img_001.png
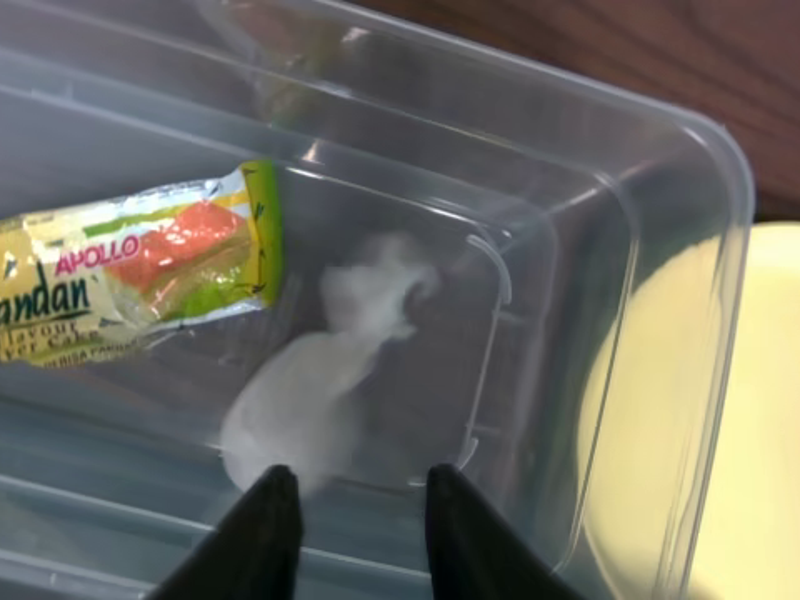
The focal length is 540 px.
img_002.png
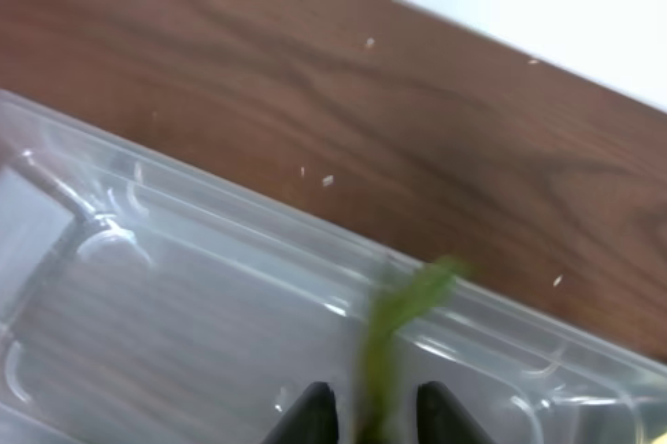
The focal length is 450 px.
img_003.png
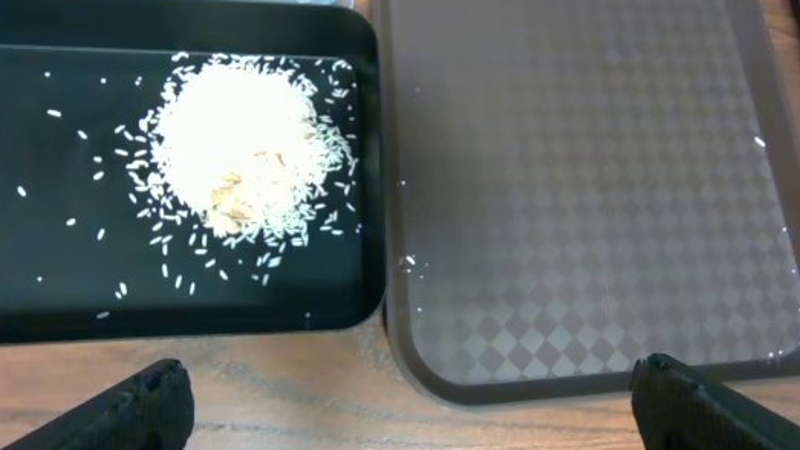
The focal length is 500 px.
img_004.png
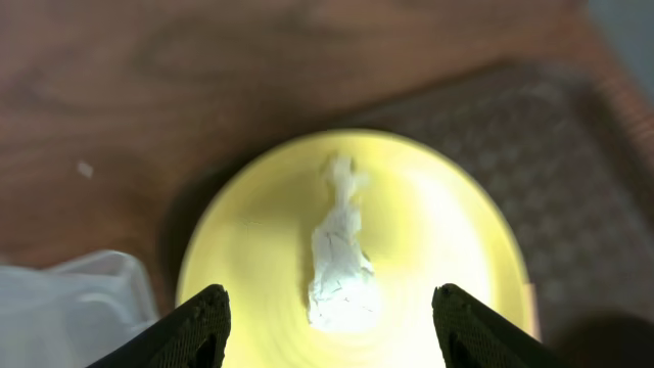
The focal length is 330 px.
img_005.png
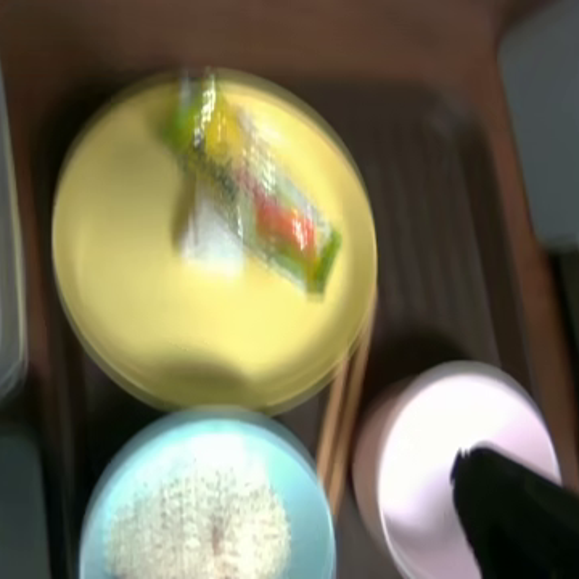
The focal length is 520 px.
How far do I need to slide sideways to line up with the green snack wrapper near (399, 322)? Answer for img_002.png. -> right 1.6 cm
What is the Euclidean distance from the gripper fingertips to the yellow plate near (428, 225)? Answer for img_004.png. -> 12.0 cm
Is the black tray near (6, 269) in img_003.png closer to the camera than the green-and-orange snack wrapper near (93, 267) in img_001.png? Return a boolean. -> false
